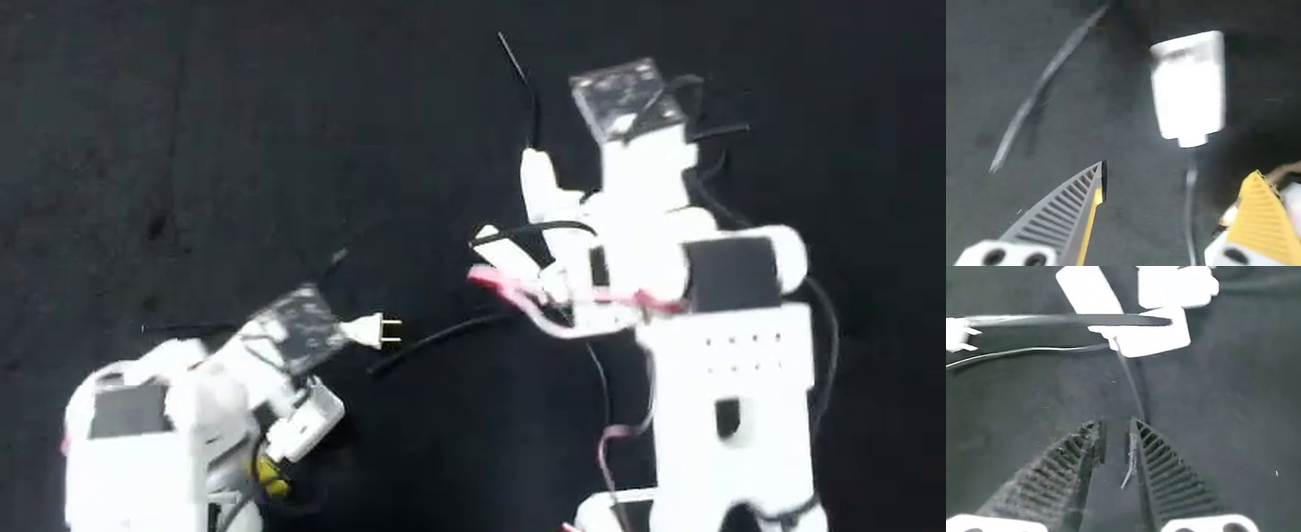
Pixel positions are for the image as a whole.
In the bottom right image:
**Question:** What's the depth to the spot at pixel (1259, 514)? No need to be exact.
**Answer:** 27 centimetres

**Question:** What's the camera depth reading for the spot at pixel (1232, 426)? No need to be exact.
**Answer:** 26 centimetres

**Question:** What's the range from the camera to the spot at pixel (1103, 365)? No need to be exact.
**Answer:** 25 centimetres

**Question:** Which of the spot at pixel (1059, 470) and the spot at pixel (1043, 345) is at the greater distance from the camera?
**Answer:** the spot at pixel (1043, 345)

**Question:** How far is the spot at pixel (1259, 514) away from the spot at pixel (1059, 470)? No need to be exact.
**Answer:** 23 centimetres

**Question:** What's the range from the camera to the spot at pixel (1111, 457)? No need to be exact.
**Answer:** 26 centimetres

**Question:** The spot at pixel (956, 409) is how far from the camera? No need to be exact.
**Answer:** 26 centimetres

